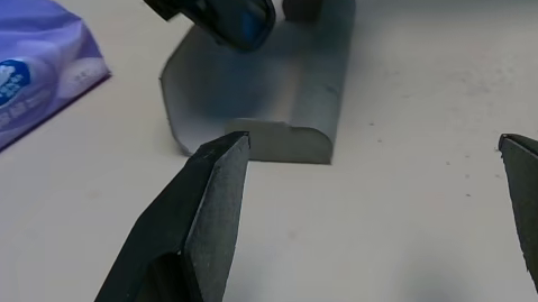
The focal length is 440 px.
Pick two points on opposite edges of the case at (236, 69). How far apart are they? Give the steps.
Physical size ≈ 9.8 cm
Endpoints: (165, 64), (345, 78)
Size in pixels = √((345 − 165)² + (78 − 64)²) = 181 px
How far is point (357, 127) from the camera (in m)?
0.246
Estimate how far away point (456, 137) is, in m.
0.234
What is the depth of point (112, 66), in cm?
31.2
